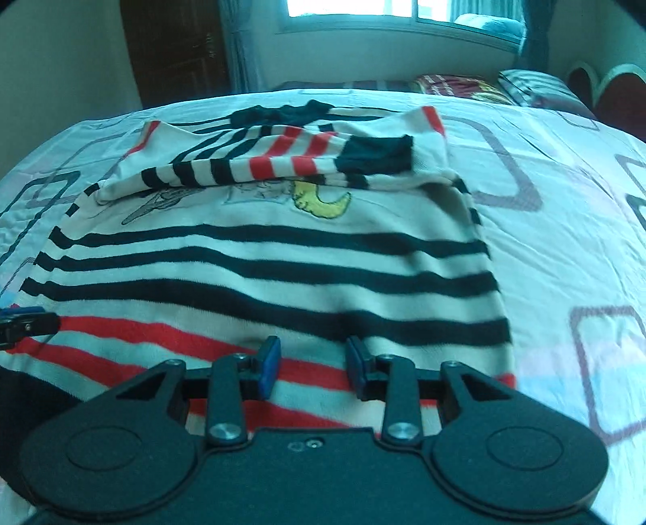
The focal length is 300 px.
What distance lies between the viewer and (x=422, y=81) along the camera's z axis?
1.335 meters

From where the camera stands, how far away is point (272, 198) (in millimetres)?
255

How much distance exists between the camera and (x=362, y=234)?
0.734ft

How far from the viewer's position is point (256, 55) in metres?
1.565

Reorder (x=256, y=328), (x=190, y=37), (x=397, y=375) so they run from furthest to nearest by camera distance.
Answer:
1. (x=190, y=37)
2. (x=256, y=328)
3. (x=397, y=375)

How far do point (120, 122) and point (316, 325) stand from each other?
2.510ft

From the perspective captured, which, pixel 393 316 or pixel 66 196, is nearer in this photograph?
pixel 393 316

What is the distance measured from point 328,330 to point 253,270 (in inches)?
2.75

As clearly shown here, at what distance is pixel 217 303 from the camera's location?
0.178 m

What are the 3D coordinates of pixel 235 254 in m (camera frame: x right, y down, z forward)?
(-0.060, -0.015, 0.214)

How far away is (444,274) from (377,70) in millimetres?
1974

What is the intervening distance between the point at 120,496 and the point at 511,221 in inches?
11.73

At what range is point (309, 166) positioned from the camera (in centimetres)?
26.7

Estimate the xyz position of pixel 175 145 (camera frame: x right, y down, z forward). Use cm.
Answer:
(-20.7, -18.8, 37.6)

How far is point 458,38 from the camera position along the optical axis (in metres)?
1.342

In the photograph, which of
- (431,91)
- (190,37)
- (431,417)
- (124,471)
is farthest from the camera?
(190,37)

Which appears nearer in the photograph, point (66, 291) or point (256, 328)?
point (256, 328)

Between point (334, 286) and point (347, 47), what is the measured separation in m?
1.996

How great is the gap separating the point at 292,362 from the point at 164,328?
0.085 meters

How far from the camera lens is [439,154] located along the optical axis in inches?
10.87

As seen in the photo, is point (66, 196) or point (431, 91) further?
point (431, 91)

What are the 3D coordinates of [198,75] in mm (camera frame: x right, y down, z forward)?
(-876, -1460, 1732)

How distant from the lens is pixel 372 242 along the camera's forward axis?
0.217 metres
